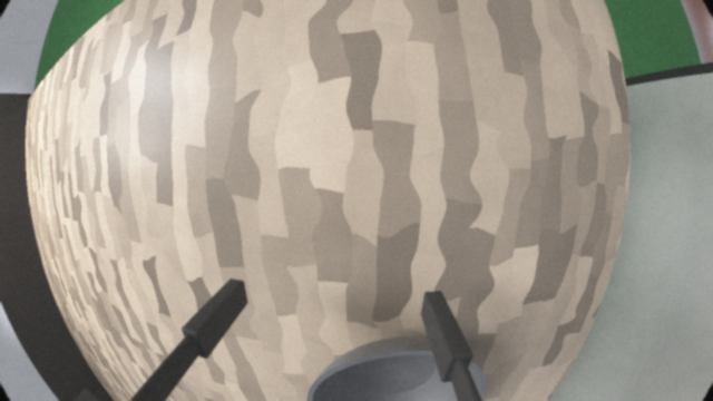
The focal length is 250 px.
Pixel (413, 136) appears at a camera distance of 4.4 inches.
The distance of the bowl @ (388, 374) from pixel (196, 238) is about 5.8 inches.
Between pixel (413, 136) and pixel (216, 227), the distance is 4.6 inches.
